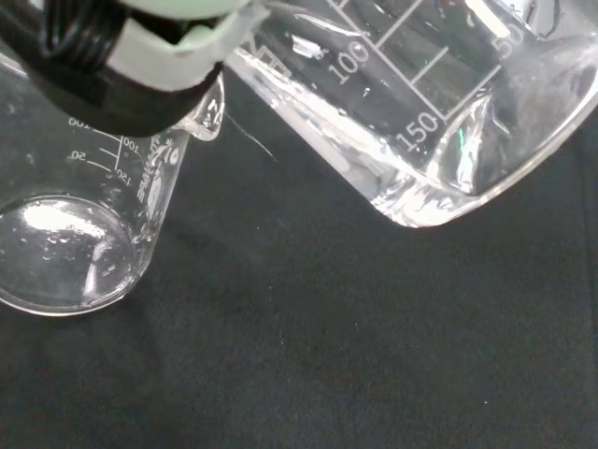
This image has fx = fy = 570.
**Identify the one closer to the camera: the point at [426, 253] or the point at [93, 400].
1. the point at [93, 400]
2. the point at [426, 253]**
1.

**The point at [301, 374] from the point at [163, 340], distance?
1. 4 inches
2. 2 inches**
2.

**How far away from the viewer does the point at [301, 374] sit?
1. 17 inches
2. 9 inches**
2.

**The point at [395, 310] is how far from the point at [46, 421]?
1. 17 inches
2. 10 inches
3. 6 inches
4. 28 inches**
3.

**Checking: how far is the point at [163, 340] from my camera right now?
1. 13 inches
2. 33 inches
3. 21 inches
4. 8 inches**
4.

